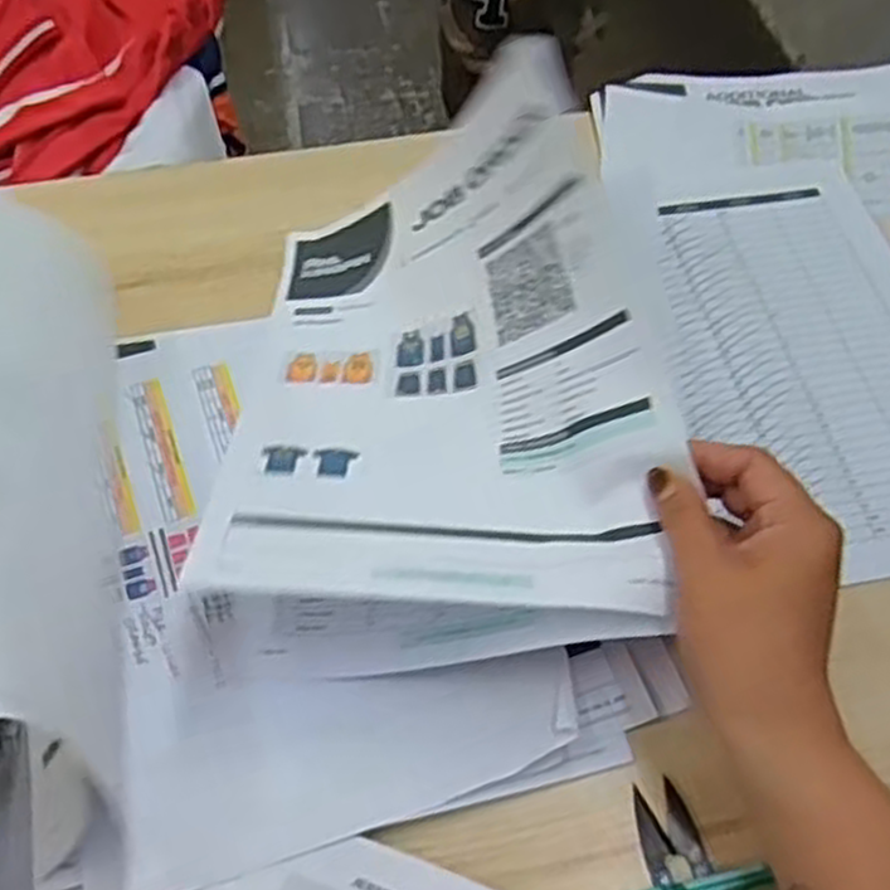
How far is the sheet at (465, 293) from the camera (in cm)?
45.3
